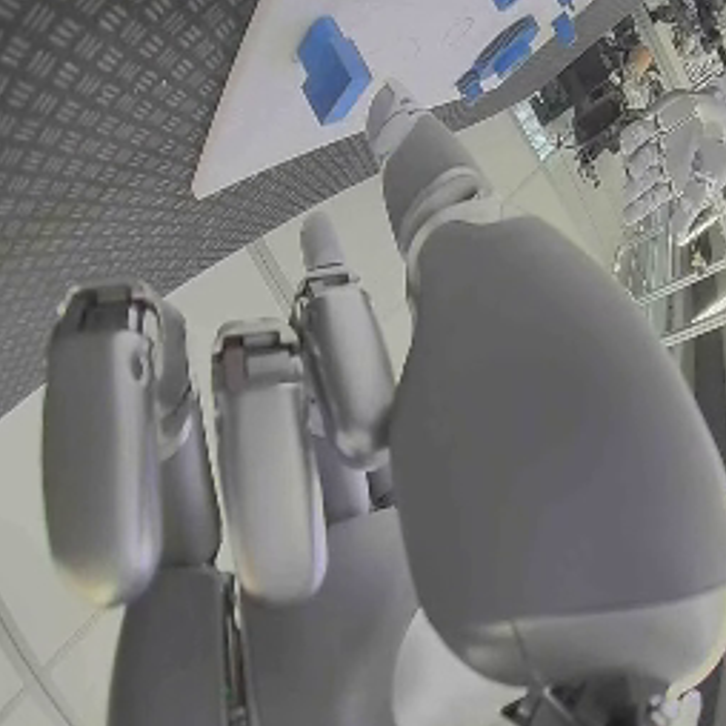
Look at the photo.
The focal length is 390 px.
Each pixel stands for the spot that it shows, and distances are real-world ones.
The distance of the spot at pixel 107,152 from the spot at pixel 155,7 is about 2 inches.
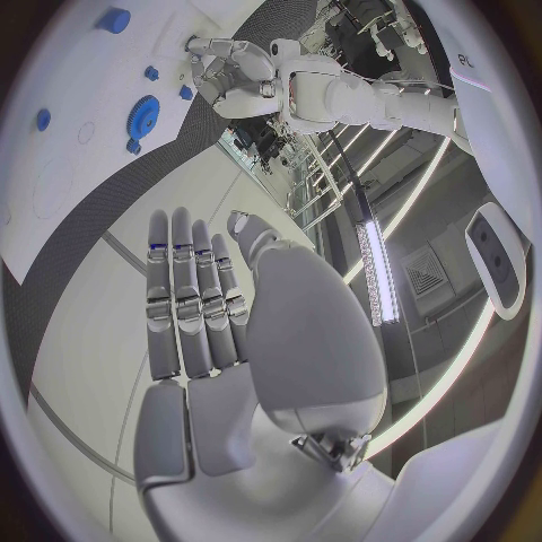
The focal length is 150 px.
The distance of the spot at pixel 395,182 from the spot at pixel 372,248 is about 125 inches.
